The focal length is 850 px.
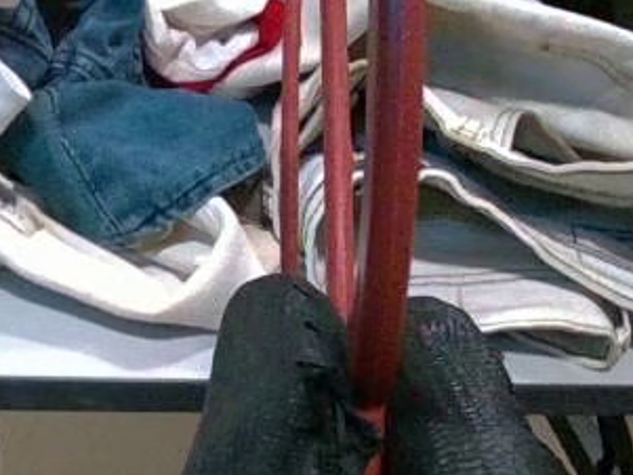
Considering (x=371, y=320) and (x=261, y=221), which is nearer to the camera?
(x=371, y=320)

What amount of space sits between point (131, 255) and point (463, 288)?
5.11 inches

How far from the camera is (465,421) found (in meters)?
0.069

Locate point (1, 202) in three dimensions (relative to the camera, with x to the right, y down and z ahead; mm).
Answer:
(-121, -13, 324)

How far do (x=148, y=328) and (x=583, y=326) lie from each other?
0.165 metres

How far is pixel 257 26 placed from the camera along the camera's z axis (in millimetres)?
483

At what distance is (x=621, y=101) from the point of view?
0.408 metres

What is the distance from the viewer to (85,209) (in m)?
0.327

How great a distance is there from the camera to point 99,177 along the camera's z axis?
32.8 centimetres

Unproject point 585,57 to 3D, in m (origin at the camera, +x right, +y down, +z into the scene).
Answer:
(0.123, -0.082, 0.400)

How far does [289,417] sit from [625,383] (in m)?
0.304

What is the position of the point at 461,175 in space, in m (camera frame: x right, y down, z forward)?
(0.059, -0.025, 0.356)

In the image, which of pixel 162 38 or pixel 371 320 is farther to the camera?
pixel 162 38

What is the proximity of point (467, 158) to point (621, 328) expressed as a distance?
9.2 centimetres

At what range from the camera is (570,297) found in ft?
1.114

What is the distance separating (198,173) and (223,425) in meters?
0.275

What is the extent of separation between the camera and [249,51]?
1.581ft

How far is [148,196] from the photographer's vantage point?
33.0 cm

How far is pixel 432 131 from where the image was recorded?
36.6 centimetres

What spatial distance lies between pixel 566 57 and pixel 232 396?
14.37 inches
